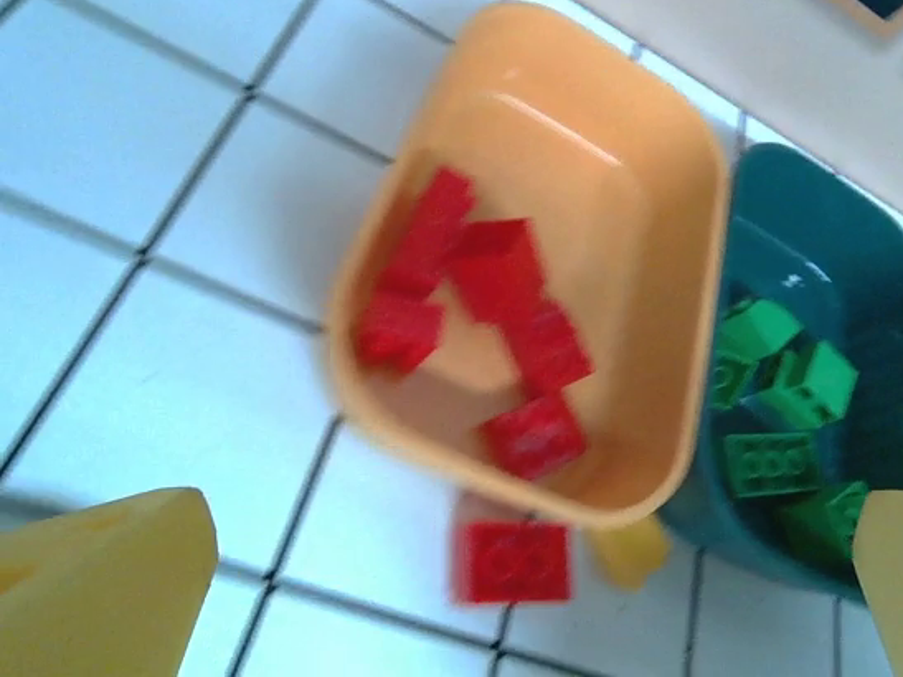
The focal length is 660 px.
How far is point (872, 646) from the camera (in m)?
0.367
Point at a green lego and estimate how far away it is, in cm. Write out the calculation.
Position in the image: (765, 463)
Opposite edges: (769, 434), (775, 494)
Size in the image = √((775 - 769)² + (494 - 434)²) = 60 px
Real size ≈ 3.1 cm
Depth = focal length · real size / size in the image = 660 · 3.1 / 60 = 34.1 cm
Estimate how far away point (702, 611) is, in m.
0.326
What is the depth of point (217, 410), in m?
0.261
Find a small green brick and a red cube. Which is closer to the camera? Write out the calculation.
Small green brick: at (756, 329), depth ≈ 37.3 cm
Red cube: at (492, 265), depth ≈ 28.9 cm
Compare the depths: 28.9 < 37.3
Closer to the camera: red cube
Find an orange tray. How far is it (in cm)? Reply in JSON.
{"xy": [573, 141], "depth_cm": 39.8}
